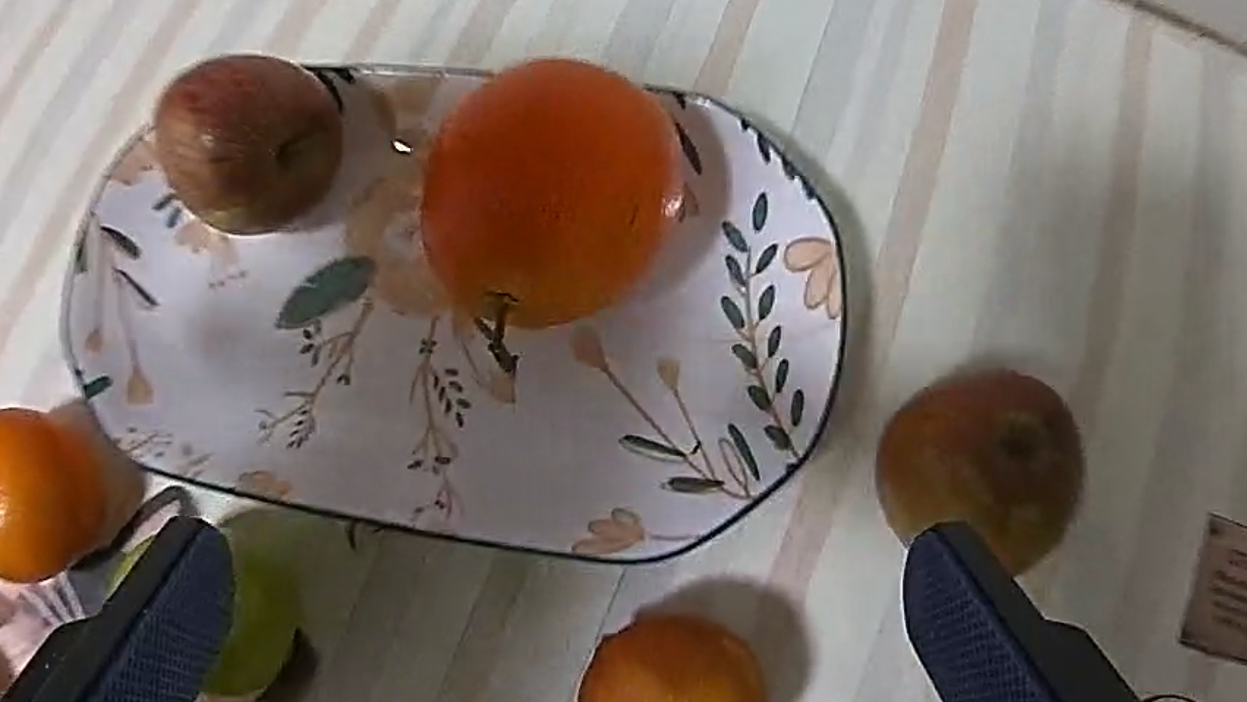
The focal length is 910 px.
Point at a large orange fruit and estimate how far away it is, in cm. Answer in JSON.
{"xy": [551, 175], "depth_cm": 24.3}
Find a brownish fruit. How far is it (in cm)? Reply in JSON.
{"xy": [249, 135], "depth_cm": 27.2}
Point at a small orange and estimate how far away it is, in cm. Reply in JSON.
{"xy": [673, 691], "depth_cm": 22.0}
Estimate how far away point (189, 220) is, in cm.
32.8
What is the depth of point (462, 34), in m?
0.35
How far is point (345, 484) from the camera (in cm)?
27.7
